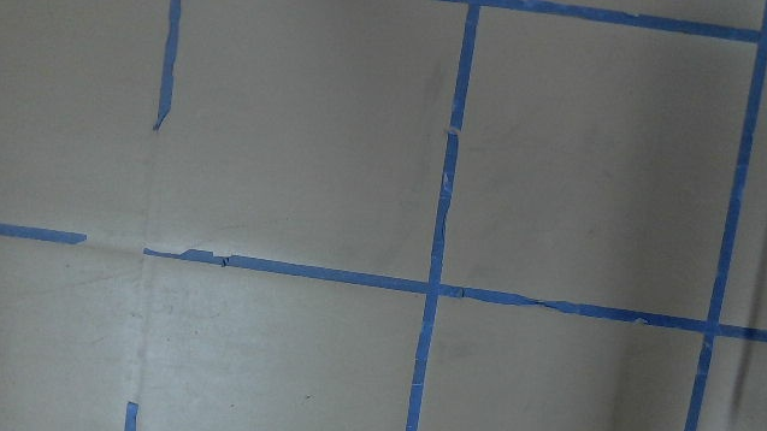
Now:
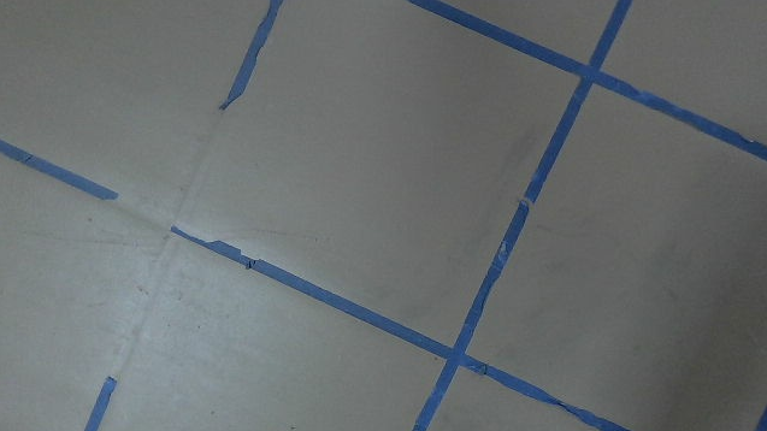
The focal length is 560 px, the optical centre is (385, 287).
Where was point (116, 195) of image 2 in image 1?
[84, 237]
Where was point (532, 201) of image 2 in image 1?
[459, 128]
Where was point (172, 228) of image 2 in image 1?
[145, 250]
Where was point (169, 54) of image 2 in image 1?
[93, 94]
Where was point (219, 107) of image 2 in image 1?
[153, 129]
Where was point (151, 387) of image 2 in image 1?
[169, 399]
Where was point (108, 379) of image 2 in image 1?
[130, 404]
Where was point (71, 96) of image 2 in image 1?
[16, 159]
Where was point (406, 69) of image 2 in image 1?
[310, 43]
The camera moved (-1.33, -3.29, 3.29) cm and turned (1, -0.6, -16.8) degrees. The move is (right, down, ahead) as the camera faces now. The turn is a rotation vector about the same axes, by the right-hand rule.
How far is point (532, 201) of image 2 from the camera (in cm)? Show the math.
In image 1: (459, 128)
Lens distortion: small
With the camera's turn undone = (459, 128) rotated by (-1, 0.6, 16.8) degrees = (506, 167)
Disparity in y = 167 - 201 = -34 px
Pixels from centre = 167 - 287 = -120 px
Depth = (focal length × move down - pixels from centre × move ahead) / disparity = (560 × (-3.29) - (-120) × 3.29) / (-34) = (-1842.4 - (-394.8)) / (-34) = -1447.6 / (-34) = 42.6 cm
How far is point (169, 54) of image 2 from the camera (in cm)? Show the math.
In image 1: (93, 94)
Lens distortion: small
With the camera's turn undone = (93, 94) rotated by (-1, 0.6, 16.8) degrees = (168, 31)
Disparity in y = 31 - 54 = -23 px
Pixels from centre = 31 - 287 = -256 px
Depth = (focal length × move down - pixels from centre × move ahead) / disparity = (560 × (-3.29) - (-256) × 3.29) / (-23) = (-1842.4 - (-842.24)) / (-23) = -1000.16 / (-23) = 43.5 cm
